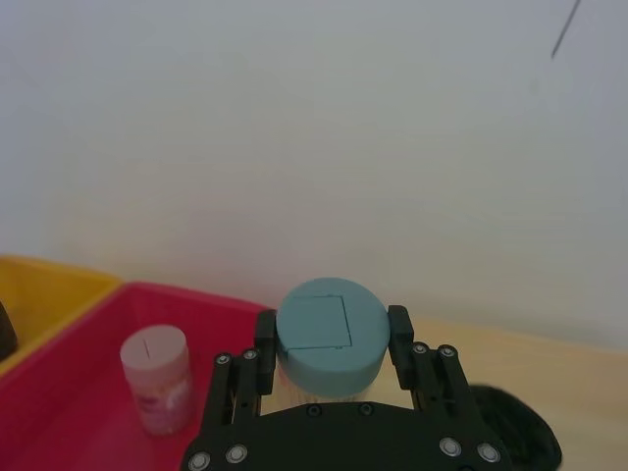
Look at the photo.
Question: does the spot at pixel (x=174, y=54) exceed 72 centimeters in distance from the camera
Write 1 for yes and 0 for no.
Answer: 0

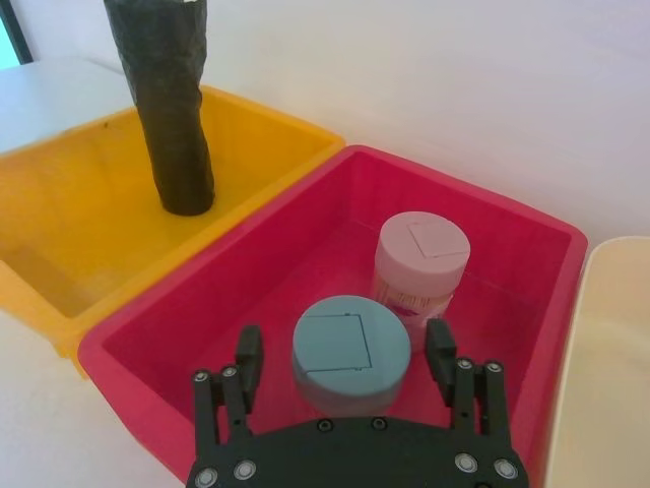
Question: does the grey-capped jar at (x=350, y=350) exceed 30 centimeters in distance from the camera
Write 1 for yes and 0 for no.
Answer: 0

